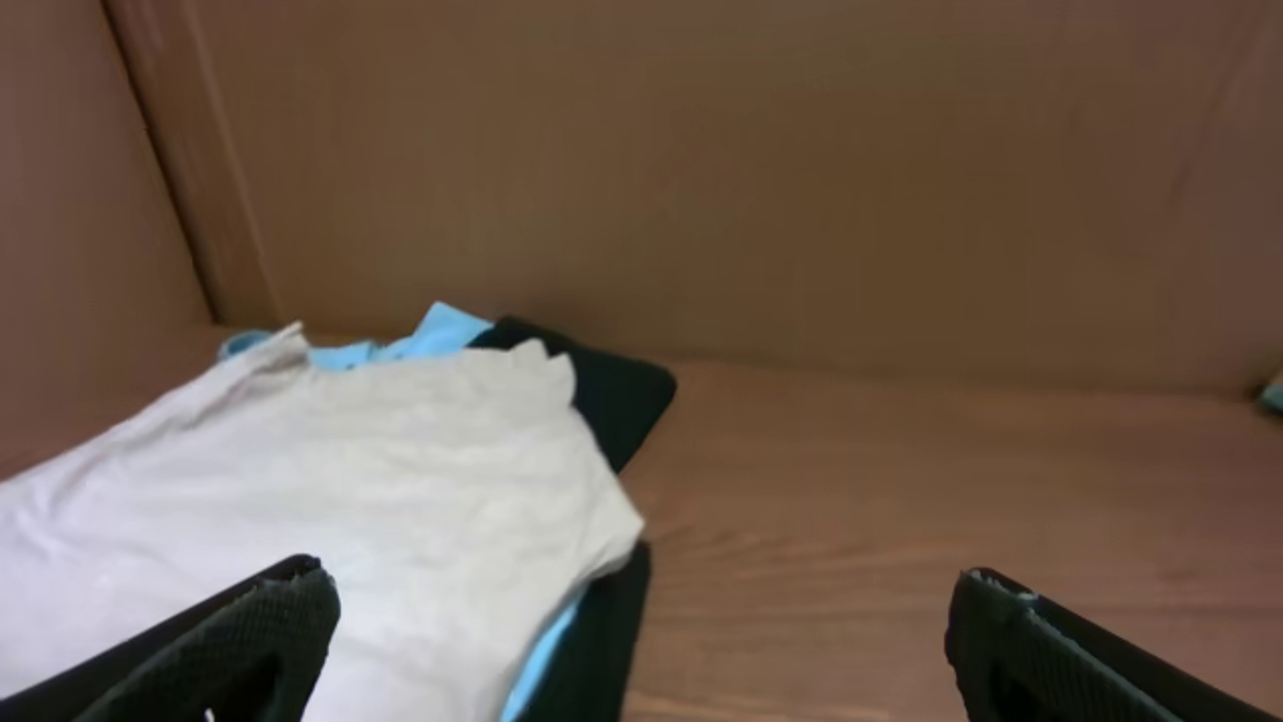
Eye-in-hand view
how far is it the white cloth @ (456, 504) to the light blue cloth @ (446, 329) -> About 10.3 inches
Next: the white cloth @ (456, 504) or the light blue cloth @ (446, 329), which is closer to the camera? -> The white cloth
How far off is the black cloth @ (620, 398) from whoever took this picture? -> About 20.9 inches
